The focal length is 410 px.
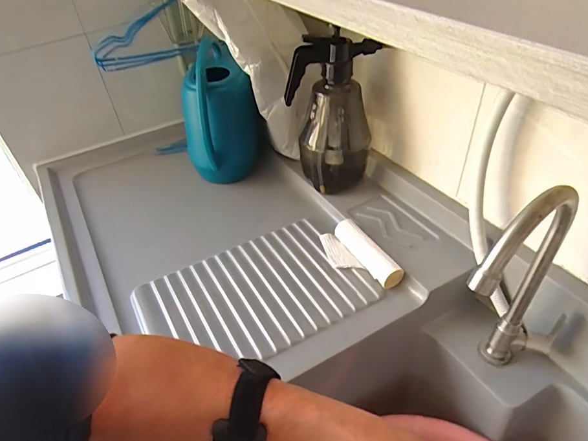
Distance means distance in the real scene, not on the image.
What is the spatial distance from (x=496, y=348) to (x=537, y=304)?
0.08m

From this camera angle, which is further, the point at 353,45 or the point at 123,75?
the point at 123,75

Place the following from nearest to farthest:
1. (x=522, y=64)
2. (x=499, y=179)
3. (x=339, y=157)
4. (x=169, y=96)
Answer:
(x=522, y=64) → (x=499, y=179) → (x=339, y=157) → (x=169, y=96)

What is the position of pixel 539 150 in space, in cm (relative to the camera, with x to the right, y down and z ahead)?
(30.2, -8.6, 52.5)

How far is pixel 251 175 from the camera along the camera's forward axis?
84.4cm

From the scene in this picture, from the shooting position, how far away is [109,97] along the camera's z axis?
984 mm

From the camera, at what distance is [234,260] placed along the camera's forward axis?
0.69 meters

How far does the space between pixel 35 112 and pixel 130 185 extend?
46.6cm

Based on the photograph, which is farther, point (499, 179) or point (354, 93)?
point (354, 93)

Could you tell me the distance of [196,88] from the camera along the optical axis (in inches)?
28.13

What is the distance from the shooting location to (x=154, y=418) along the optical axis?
264 millimetres

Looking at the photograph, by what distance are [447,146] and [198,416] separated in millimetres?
538

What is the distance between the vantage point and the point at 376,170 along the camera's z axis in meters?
0.77

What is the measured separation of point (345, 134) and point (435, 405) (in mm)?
468

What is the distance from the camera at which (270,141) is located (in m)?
0.83

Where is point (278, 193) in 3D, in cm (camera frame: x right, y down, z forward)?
(-3.1, -5.2, 79.8)

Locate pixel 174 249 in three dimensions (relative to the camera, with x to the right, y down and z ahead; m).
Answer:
(-0.244, 0.060, 0.828)

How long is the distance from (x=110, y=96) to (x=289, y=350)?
0.78 meters

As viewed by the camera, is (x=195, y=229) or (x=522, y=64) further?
(x=195, y=229)

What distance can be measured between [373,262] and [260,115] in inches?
14.41

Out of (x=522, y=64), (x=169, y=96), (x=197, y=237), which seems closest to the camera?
(x=522, y=64)

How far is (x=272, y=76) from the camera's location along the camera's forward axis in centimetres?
70.2
